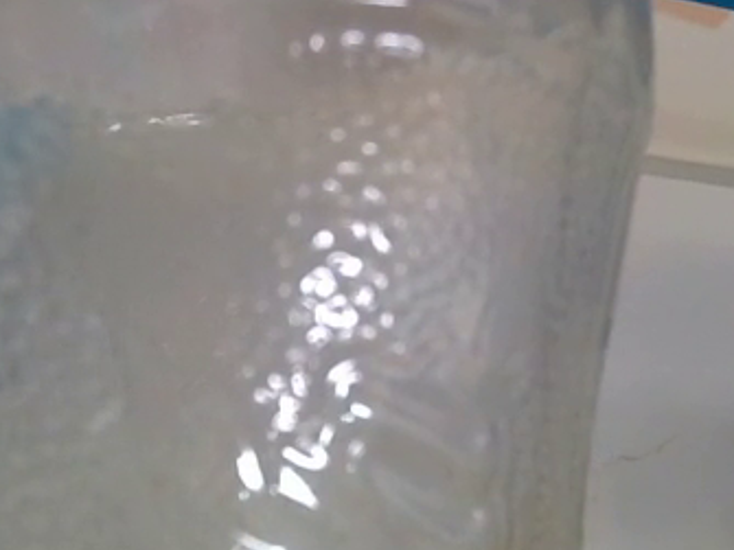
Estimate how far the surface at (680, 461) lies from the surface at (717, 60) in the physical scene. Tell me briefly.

Somewhere around 28.6 cm.

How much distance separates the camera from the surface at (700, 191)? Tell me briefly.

That's 66.8 cm.

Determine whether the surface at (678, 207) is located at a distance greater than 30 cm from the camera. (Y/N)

Y

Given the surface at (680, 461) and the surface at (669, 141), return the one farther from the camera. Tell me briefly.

The surface at (669, 141) is farther.

